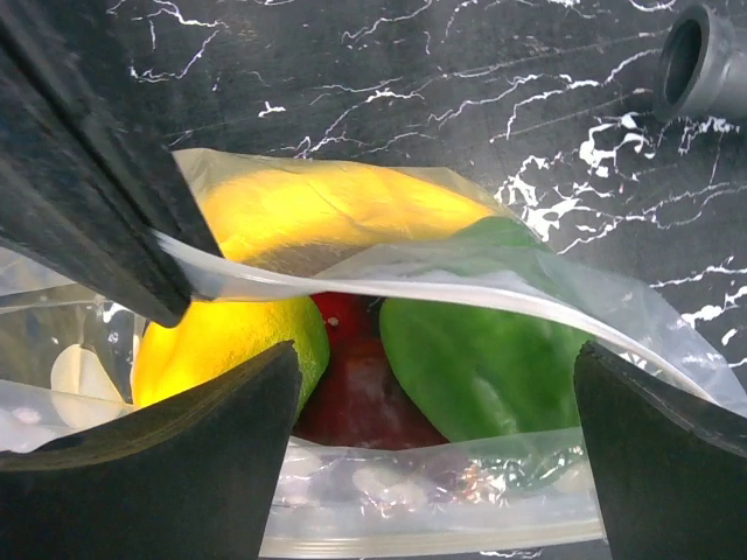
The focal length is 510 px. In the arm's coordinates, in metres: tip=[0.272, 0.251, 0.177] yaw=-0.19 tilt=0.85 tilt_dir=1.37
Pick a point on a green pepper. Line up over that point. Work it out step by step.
Green pepper: pixel (480, 361)
Going straight down, the gripper lands at: (434, 336)
Error right in the image ≈ 0.016 m
Error up in the image ≈ -0.008 m
Image right, in the arm's axes = (cos(yaw), sin(yaw)) = (cos(-0.19), sin(-0.19)) = (0.982, -0.189)
Image up, in the arm's axes = (-sin(yaw), cos(yaw)) = (0.189, 0.982)
Move = error right · image right + error up · image up = 0.016 · (0.982, -0.189) + (-0.008) · (0.189, 0.982) = (0.014, -0.011) m
Goal = tip + move = (0.272, 0.251) + (0.014, -0.011) = (0.286, 0.240) m
Length of the move = √(0.014² + (-0.011)²) = 0.018 m
Lined up before the move (within 0.02 m)? 0.018 < 0.02, so yes
